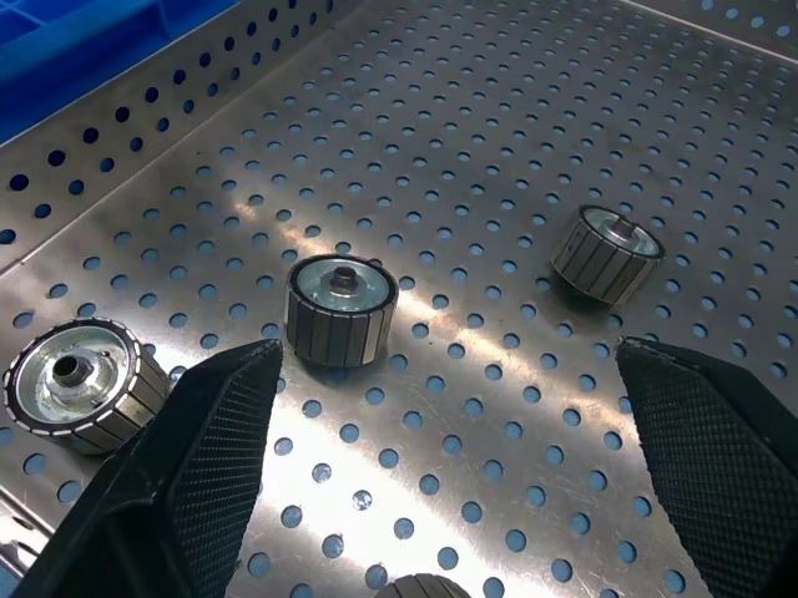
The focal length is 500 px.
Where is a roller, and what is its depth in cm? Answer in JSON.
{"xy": [341, 312], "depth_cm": 16.1}
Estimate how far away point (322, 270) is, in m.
0.178
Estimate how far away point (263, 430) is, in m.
0.093
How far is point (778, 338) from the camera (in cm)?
21.6
